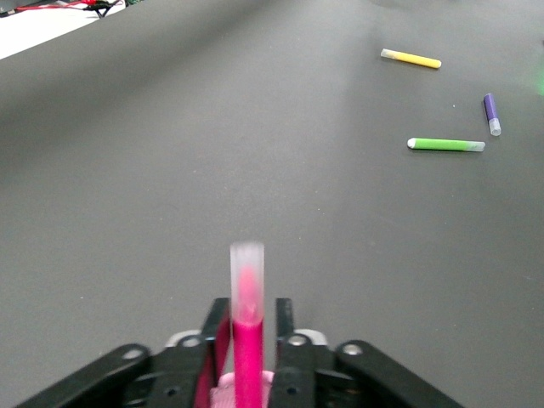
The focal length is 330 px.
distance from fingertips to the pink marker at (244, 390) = 1 inch.
